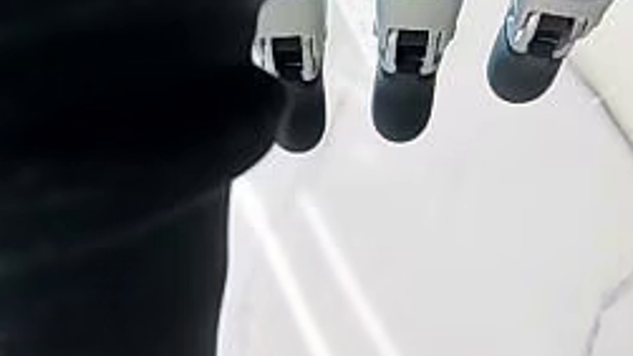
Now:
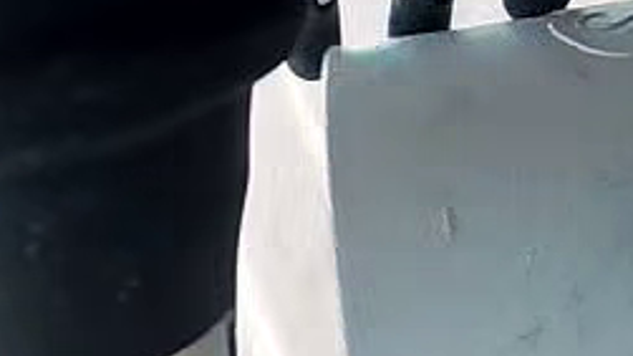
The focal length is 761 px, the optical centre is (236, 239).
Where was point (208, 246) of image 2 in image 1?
on the gripper
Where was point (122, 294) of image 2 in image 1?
on the gripper
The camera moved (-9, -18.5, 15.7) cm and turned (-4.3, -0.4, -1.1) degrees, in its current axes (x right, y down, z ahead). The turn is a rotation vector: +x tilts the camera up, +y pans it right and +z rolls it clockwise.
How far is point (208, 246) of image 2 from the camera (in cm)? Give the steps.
Match in image 1: it moves with the camera, so can't triangulate
Depth by eye ≈ 6.6 cm
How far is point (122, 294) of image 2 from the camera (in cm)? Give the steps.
Match in image 1: it moves with the camera, so can't triangulate
Depth by eye ≈ 6.3 cm
